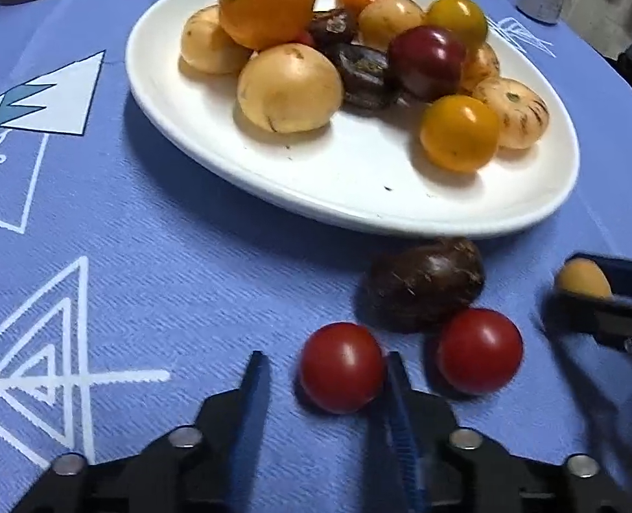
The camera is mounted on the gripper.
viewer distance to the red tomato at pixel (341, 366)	0.110 meters.
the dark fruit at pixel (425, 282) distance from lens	0.120 meters.
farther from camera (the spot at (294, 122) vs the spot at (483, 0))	The spot at (483, 0).
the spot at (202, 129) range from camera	0.168 meters.
